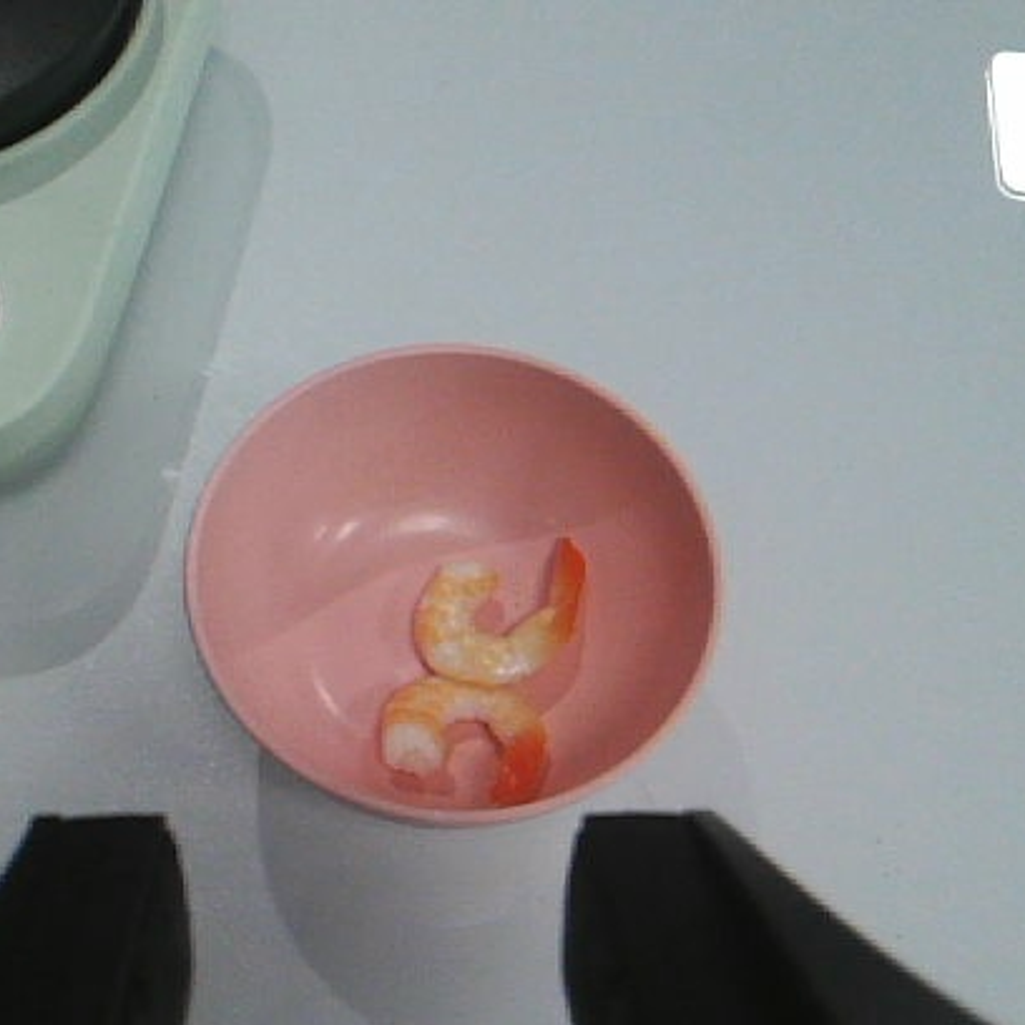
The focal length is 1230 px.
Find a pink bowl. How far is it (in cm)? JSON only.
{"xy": [413, 458], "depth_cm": 35.6}
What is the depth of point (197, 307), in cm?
42.2
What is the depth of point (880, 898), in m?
0.327
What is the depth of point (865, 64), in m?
0.472
